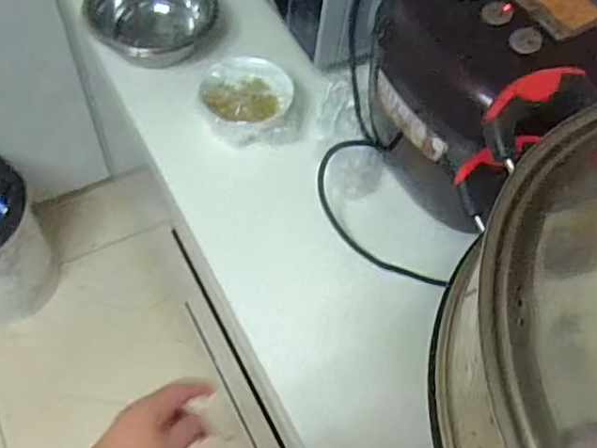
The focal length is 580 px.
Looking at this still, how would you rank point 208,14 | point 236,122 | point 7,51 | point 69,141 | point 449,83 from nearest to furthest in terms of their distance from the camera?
point 449,83, point 236,122, point 208,14, point 7,51, point 69,141

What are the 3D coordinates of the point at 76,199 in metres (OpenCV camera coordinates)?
(-0.607, -0.068, 1.561)

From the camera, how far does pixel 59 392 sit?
57.82 inches

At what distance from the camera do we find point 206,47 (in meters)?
0.803

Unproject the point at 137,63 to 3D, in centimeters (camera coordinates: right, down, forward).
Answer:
(-21.4, -21.3, 76.3)

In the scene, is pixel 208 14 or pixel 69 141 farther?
pixel 69 141

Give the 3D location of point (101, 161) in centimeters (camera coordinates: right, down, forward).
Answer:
(-53.7, -17.0, 155.5)

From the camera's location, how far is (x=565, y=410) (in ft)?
0.964

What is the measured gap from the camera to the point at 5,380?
1.439 metres

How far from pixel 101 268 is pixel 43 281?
14.5 centimetres

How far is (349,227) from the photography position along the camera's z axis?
670mm

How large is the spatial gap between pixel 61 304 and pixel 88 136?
448mm

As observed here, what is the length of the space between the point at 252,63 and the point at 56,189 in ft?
3.274

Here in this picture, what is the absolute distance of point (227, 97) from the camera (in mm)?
687

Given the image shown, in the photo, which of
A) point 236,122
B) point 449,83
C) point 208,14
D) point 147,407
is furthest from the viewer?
point 208,14

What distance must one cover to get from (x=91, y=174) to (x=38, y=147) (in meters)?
0.171

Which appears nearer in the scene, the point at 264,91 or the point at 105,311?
the point at 264,91

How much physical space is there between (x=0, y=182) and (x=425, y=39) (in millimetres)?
1002

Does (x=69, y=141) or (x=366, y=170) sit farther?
(x=69, y=141)

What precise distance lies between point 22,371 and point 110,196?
50.1 centimetres

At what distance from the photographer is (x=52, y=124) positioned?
4.666 feet

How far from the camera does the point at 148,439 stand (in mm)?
433

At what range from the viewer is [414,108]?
567 mm
